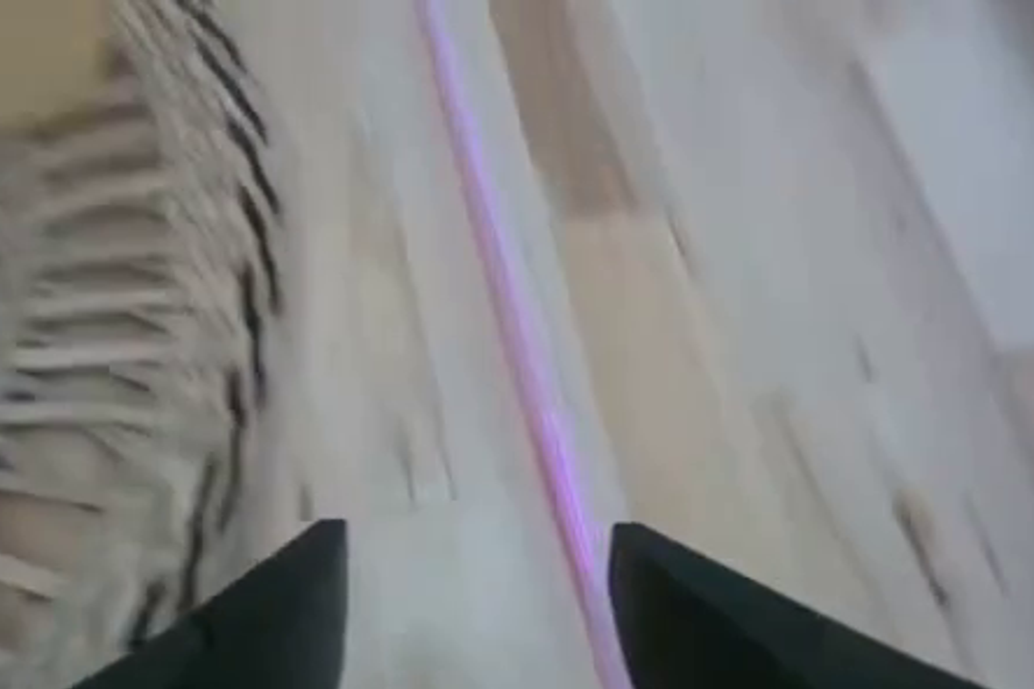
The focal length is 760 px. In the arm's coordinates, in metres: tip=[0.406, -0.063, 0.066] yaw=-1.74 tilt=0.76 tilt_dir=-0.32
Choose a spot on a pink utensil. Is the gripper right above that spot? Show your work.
Pink utensil: pixel (529, 399)
Spot straight below the gripper: (412, 618)
Gap right in the picture ≈ 0.031 m
Gap up in the picture ≈ 0.056 m
Picture right, in the arm's axes = (cos(yaw), sin(yaw)) = (cos(-1.74), sin(-1.74)) = (-0.168, -0.986)
Picture up, in the arm's axes = (-sin(yaw), cos(yaw)) = (0.986, -0.168)
Move = gap right × picture right + gap up × picture up = 0.031 × (-0.168, -0.986) + 0.056 × (0.986, -0.168) = (0.050, -0.040) m
Goal = tip + move = (0.406, -0.063) + (0.050, -0.040) = (0.456, -0.103) m
Length of the move = √(0.050² + (-0.040)²) = 0.064 m
Lined up (within 0.02 m)? 0.064 ≥ 0.02, so no
